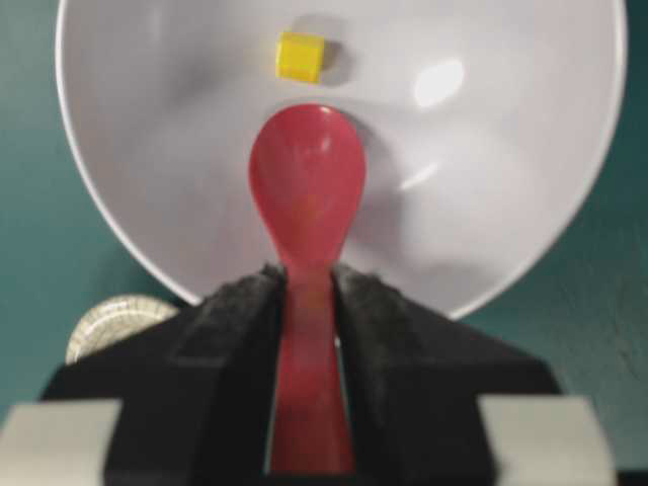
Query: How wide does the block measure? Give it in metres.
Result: 0.016
